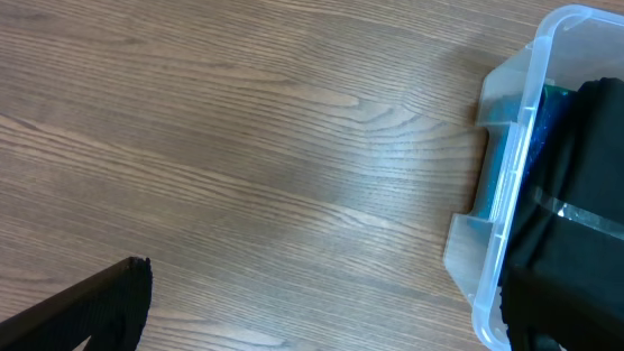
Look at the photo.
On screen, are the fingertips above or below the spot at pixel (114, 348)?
Above

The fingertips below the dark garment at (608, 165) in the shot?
Yes

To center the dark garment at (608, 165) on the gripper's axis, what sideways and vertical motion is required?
Right 25.4 centimetres, down 8.2 centimetres

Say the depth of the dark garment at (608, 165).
32.4 centimetres

